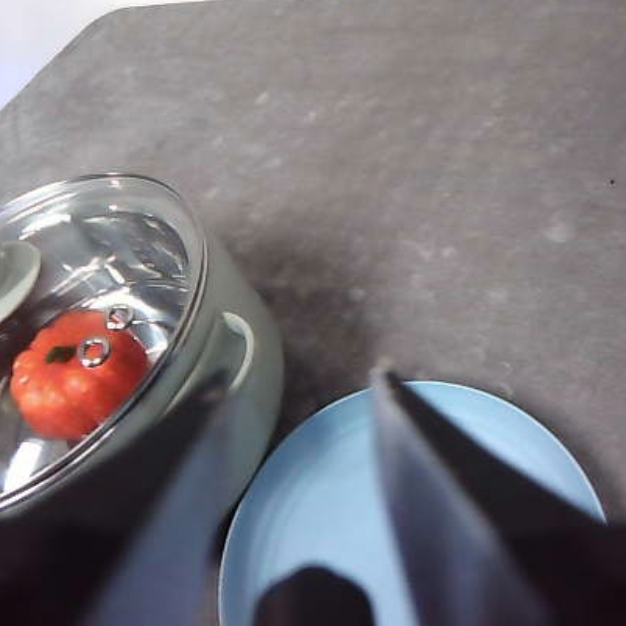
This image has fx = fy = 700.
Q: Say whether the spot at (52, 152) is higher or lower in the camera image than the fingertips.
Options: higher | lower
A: higher
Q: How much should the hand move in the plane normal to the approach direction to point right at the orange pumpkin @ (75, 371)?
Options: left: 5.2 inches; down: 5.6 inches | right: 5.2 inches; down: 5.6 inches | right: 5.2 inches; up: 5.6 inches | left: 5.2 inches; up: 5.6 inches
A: left: 5.2 inches; down: 5.6 inches
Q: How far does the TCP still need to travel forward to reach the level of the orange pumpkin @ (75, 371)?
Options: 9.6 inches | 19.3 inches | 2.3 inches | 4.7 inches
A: 9.6 inches
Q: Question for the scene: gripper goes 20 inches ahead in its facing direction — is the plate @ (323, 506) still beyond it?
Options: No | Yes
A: No
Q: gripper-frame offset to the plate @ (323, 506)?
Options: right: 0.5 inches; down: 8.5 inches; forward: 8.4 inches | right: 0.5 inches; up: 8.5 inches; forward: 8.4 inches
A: right: 0.5 inches; down: 8.5 inches; forward: 8.4 inches
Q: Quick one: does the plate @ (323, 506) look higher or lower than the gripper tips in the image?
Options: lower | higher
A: lower
